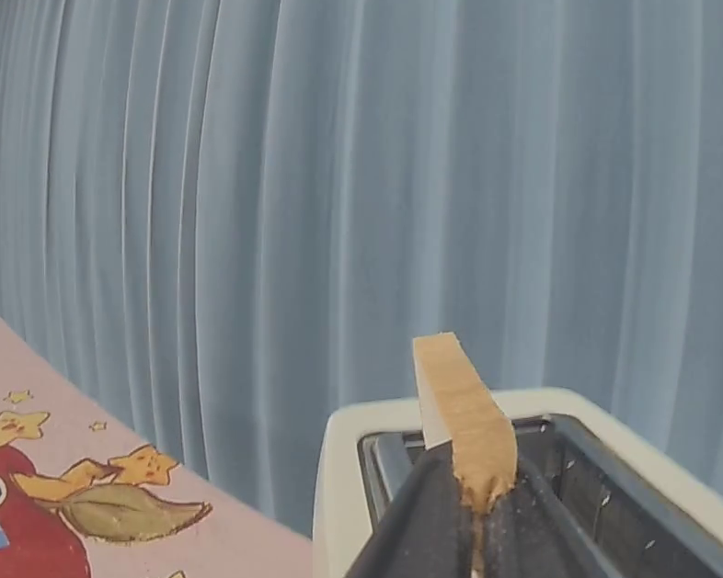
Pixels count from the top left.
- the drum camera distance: Not in this picture
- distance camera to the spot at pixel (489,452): 0.092 m
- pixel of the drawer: Not in view
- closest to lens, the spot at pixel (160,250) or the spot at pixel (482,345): The spot at pixel (482,345)
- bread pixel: (462,416)
